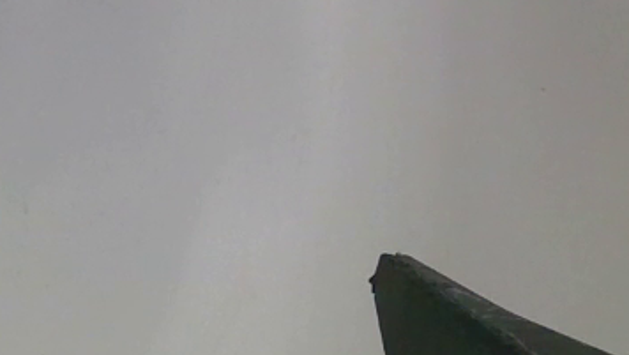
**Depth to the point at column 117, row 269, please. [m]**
0.266 meters

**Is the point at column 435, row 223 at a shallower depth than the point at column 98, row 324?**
No

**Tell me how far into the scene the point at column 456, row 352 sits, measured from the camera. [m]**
0.116 meters

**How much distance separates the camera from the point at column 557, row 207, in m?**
0.359 meters

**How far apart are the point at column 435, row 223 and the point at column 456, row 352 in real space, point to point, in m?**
0.216 meters

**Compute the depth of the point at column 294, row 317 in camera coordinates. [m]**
0.287 meters

